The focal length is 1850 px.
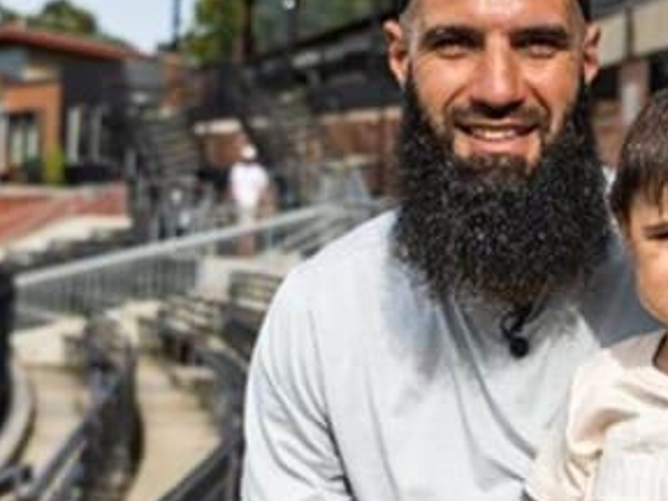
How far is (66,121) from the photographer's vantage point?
62.0 m

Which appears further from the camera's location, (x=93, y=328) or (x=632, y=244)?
(x=93, y=328)

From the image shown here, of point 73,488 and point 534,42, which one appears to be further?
point 73,488

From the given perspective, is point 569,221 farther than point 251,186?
No

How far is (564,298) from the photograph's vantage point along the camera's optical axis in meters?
2.83

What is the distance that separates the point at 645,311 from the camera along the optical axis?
2810mm

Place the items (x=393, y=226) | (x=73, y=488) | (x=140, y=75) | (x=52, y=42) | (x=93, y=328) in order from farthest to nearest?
(x=52, y=42)
(x=140, y=75)
(x=93, y=328)
(x=73, y=488)
(x=393, y=226)

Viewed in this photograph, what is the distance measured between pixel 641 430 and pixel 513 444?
0.43 metres

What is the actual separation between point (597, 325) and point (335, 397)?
0.42m

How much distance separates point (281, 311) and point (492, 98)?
18.8 inches

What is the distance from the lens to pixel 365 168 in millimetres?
29941

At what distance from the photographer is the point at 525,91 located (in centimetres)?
287

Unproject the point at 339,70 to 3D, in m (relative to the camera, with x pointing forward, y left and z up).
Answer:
(34.37, -0.11, 3.31)

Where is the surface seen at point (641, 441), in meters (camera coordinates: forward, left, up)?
(2.37, -0.39, -0.25)

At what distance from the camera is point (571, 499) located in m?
2.44

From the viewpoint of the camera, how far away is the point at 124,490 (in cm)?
1200

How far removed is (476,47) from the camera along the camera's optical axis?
2.89 meters

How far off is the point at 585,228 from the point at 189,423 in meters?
13.6

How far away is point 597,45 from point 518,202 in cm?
41

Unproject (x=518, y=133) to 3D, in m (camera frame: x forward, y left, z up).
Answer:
(2.90, -0.29, 0.18)

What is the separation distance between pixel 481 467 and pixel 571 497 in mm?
358

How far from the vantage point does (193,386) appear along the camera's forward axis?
19.0 meters

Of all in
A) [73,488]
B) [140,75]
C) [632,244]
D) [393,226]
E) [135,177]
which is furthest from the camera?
[140,75]
